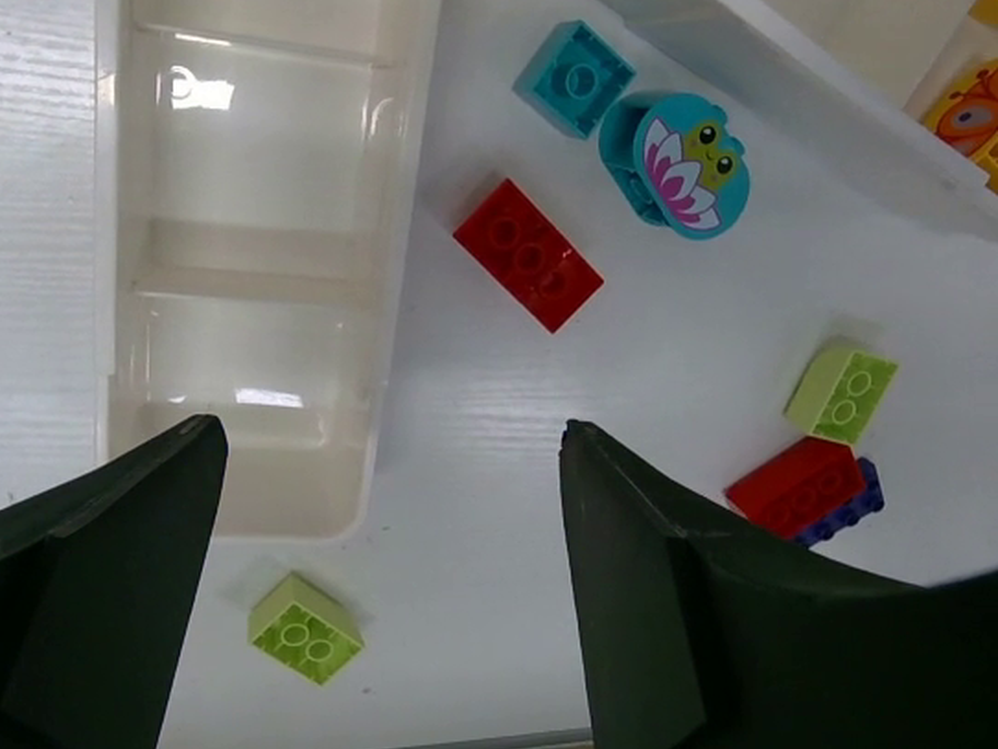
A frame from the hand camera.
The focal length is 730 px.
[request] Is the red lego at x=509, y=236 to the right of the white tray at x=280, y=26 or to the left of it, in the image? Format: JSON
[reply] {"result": "right"}
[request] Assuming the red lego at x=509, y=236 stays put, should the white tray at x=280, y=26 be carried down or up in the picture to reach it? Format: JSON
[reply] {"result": "down"}
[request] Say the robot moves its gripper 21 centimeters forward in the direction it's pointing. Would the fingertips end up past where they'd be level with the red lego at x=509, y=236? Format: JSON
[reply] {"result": true}
